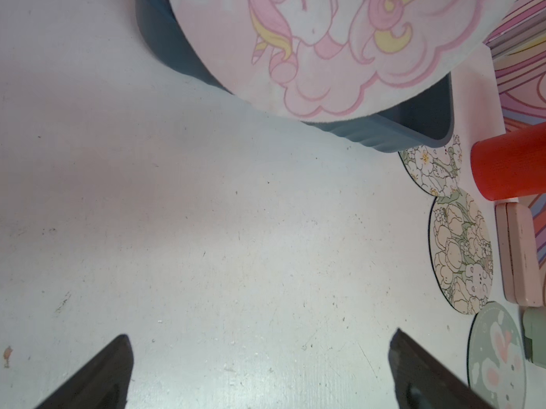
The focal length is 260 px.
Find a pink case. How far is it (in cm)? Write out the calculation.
Location: (516, 235)
Edge pixels: (500, 257), (536, 252)
Size in the image = √((536 - 500)² + (257 - 252)²) = 36 px
Real size ≈ 6.4 cm
Depth = focal length · real size / size in the image = 260 · 6.4 / 36 = 46.2 cm
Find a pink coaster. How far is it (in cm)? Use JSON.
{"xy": [325, 46], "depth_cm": 14.9}
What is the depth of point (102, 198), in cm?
18.7
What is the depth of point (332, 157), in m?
0.30
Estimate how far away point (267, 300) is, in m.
0.24
